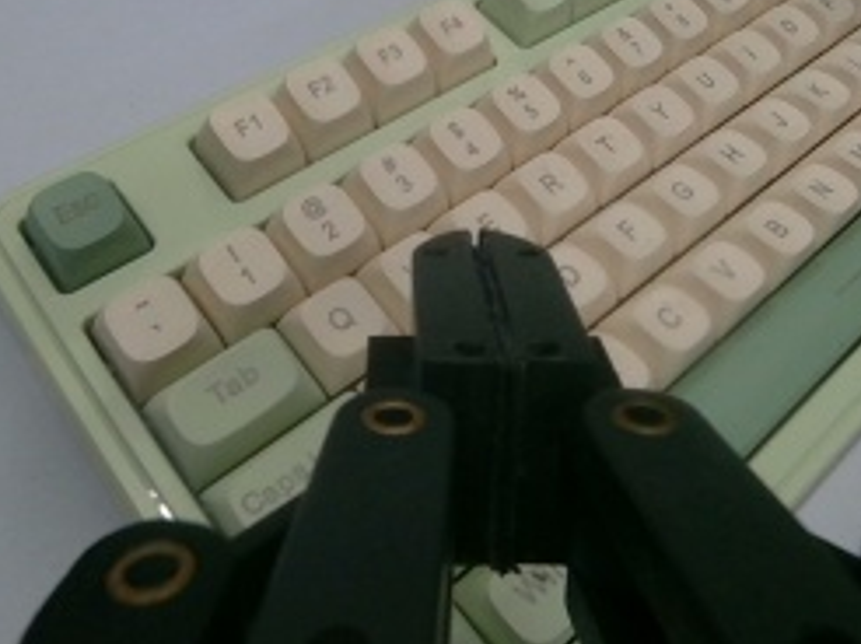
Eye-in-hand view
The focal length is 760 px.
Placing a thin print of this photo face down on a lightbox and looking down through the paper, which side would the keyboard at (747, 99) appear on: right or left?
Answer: left
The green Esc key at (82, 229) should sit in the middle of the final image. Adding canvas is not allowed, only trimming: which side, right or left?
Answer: right
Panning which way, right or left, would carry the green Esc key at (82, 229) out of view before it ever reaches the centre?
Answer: right
